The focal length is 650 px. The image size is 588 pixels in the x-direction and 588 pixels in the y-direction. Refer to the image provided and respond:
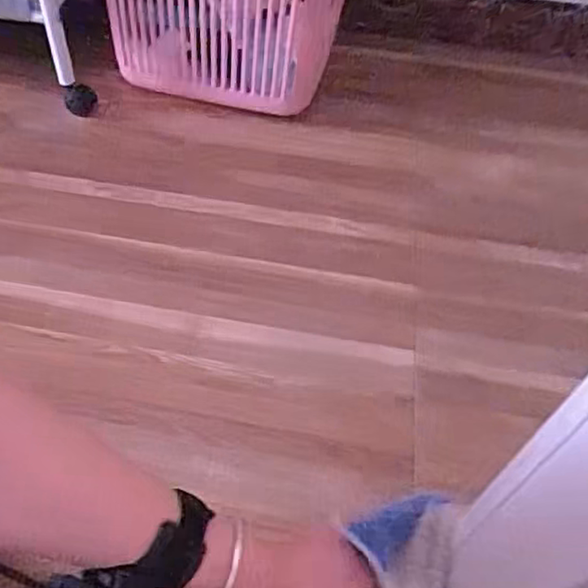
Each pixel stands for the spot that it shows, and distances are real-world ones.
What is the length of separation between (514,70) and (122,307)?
82.2 cm

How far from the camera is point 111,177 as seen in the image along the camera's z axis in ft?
2.867

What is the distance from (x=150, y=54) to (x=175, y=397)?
1.887 feet

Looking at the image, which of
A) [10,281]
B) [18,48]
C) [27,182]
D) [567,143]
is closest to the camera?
[10,281]

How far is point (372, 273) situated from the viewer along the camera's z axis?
816mm

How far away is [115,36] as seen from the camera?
964 millimetres

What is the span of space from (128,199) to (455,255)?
0.434m

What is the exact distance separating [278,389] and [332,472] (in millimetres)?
102

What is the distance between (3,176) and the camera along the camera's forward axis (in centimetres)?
86.1

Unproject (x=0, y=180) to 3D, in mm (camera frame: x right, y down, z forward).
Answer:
(-412, -159, 854)

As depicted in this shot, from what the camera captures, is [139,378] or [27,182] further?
[27,182]

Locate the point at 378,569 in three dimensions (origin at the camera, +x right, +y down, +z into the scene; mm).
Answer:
(49, 169, 416)

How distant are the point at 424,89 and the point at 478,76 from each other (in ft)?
0.374

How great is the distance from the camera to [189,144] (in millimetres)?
948

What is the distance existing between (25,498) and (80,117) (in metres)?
0.777

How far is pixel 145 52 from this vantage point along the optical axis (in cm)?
97.0

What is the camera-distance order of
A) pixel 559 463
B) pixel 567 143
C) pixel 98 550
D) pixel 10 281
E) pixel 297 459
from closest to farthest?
pixel 559 463 → pixel 98 550 → pixel 297 459 → pixel 10 281 → pixel 567 143

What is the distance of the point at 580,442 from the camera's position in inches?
11.40

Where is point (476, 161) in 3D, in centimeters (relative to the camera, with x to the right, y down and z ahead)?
(26.5, -20.0, 100.3)

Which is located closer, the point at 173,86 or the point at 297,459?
the point at 297,459

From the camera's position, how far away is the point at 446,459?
2.154 ft

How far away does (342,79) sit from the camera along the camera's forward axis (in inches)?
43.85
